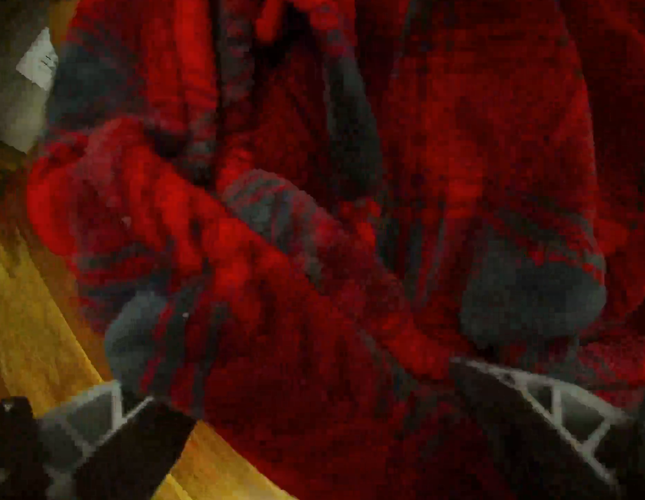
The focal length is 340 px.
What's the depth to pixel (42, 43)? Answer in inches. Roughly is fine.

38in

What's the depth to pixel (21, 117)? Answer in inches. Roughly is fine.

46in

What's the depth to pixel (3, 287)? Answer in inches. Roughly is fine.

24in

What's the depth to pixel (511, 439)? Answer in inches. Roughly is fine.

3in

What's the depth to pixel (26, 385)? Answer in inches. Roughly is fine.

20in

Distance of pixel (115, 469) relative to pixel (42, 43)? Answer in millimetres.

1511mm

